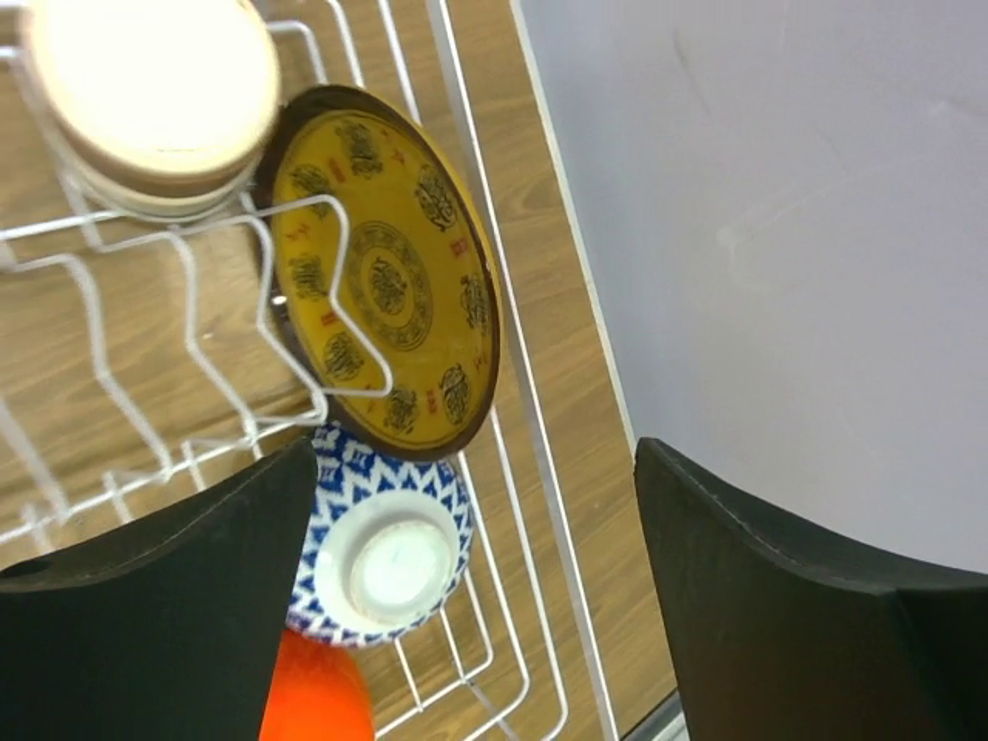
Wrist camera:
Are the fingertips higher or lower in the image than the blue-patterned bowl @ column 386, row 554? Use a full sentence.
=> In the image, the fingertips appear higher than the blue-patterned bowl @ column 386, row 554.
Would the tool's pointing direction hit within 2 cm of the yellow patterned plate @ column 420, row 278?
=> no
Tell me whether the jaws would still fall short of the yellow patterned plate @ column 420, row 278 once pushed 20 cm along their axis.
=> no
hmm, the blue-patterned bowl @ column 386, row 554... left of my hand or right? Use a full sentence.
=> For alignment with the blue-patterned bowl @ column 386, row 554, the direction of travel is left.
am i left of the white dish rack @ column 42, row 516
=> no
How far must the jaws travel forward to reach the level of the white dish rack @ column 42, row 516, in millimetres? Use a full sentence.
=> For the fingertips to be even with the white dish rack @ column 42, row 516, the arm must advance 42 mm.
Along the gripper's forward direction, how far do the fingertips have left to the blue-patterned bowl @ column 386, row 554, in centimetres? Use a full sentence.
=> The remaining forward travel before the fingers are even with the blue-patterned bowl @ column 386, row 554 is 3 cm.
